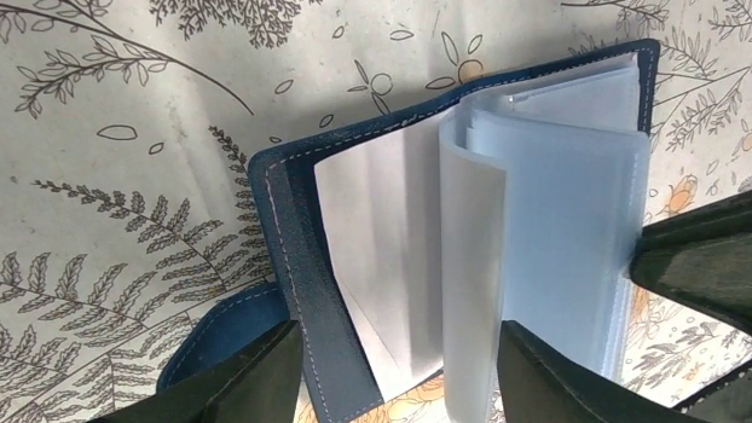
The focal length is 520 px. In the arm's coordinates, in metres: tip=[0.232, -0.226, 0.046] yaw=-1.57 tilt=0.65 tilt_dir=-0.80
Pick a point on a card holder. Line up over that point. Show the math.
Card holder: pixel (333, 272)
Where the gripper would land: (365, 288)
Offset right in the picture ≈ -0.010 m
Offset up in the picture ≈ 0.008 m
Picture right, in the arm's axes = (cos(yaw), sin(yaw)) = (cos(-1.57), sin(-1.57)) = (0.001, -1.000)
Picture up, in the arm's axes = (-sin(yaw), cos(yaw)) = (1.000, 0.001)
Move = offset right · picture right + offset up · picture up = -0.010 · (0.001, -1.000) + 0.008 · (1.000, 0.001) = (0.008, 0.010) m
New position = tip + move = (0.232, -0.226) + (0.008, 0.010) = (0.240, -0.216) m
Length of the move = √(0.008² + 0.010²) = 0.013 m
Already lined up (within 0.02 m)? 0.013 < 0.02, so yes
